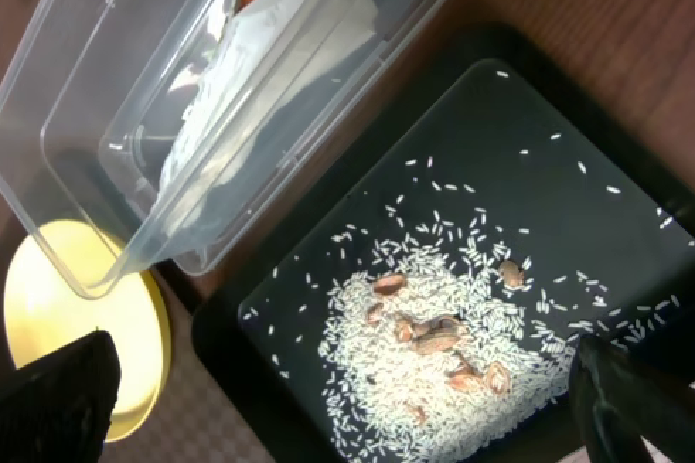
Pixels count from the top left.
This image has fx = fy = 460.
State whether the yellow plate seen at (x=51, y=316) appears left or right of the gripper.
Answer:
left
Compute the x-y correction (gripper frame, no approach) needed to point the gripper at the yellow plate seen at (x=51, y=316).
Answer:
left: 26.0 cm; down: 19.0 cm
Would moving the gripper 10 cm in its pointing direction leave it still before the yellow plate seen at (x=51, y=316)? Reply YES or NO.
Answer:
YES
